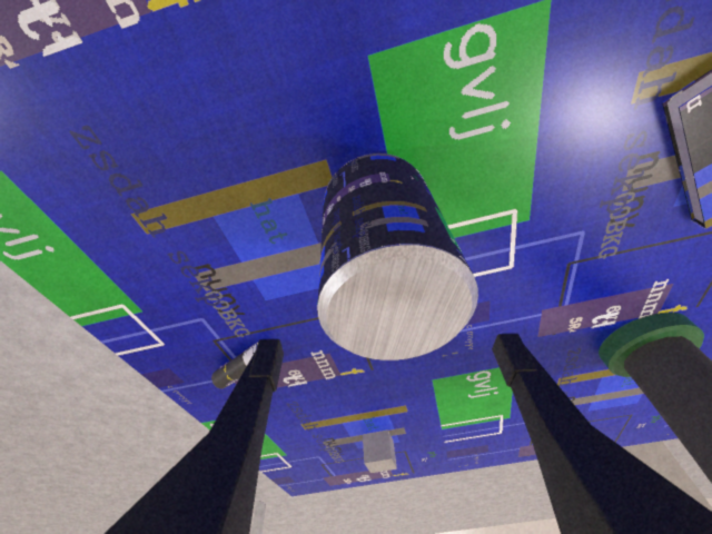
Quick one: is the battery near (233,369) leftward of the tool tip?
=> yes
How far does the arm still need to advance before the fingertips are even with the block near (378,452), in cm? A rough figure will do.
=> 11cm
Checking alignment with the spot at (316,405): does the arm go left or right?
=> left
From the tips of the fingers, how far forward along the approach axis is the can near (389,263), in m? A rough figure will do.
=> 0.02m
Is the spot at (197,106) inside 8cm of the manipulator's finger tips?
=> no
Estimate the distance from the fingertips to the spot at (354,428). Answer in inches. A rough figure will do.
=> 15in
